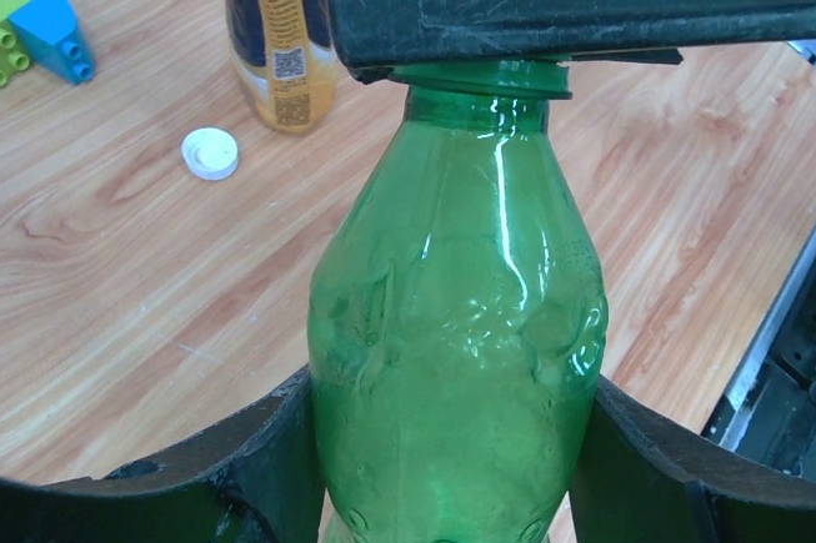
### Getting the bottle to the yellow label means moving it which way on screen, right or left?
left

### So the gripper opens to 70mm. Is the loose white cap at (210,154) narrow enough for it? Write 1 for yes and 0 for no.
1

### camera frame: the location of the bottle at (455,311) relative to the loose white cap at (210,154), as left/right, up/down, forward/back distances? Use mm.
146mm right, 90mm down, 226mm back

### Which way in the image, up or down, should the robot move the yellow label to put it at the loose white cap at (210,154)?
down

